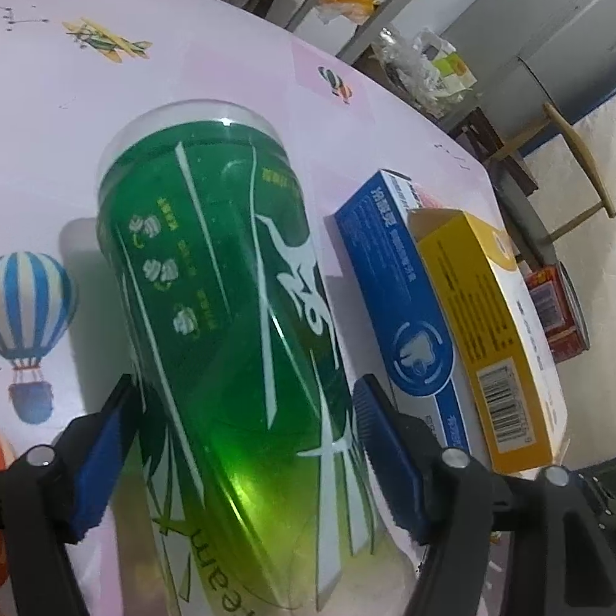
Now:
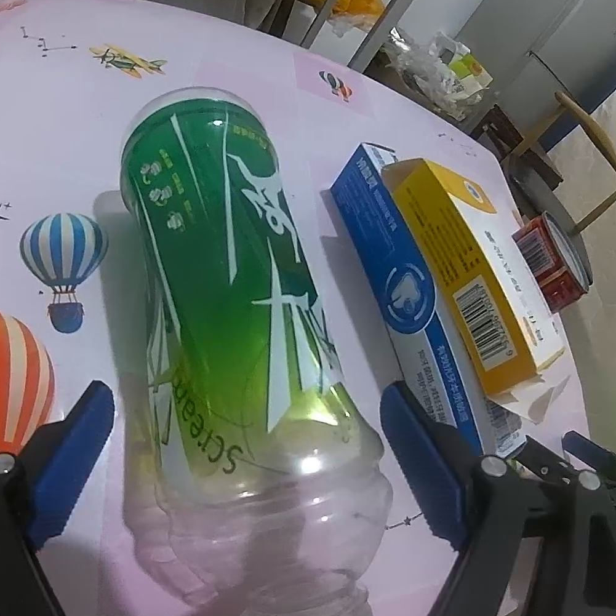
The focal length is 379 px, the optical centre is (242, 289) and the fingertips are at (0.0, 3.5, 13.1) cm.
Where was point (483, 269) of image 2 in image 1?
[514, 351]
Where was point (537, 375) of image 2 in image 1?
[552, 462]
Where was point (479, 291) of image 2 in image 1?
[506, 373]
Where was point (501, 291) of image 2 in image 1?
[529, 373]
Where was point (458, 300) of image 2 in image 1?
[481, 377]
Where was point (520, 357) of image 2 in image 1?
[539, 445]
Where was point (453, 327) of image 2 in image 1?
[469, 402]
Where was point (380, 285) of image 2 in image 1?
[387, 337]
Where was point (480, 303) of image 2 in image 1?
[506, 386]
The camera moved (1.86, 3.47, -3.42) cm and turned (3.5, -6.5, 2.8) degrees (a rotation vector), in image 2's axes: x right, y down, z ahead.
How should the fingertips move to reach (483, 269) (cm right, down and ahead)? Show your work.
In image 1: (514, 351)
Lens distortion: too large to triangulate
Depth ≈ 14.1 cm
Right of the camera ≈ 10.5 cm
Down from the camera ≈ -0.9 cm
From the fingertips = (right, down, depth) − fingertips = (10.5, -0.9, 14.1) − (0.0, 3.5, 13.1) = (10.5, -4.4, 1.0) cm
Is that point where the fingertips would close? no
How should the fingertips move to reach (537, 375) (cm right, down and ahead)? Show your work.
In image 1: (552, 462)
Lens distortion: too large to triangulate
Depth ≈ 11.8 cm
Right of the camera ≈ 12.1 cm
Down from the camera ≈ 3.5 cm
From the fingertips = (right, down, depth) − fingertips = (12.1, 3.5, 11.8) − (0.0, 3.5, 13.1) = (12.1, 0.0, -1.3) cm
Is that point where the fingertips would close? no
